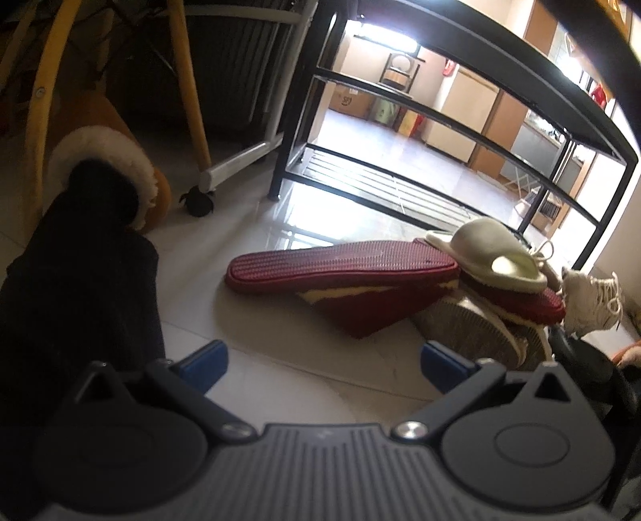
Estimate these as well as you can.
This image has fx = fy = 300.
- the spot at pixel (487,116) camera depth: 2.219 m
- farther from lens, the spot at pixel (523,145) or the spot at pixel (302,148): the spot at pixel (523,145)
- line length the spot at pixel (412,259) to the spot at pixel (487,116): 2.801 m
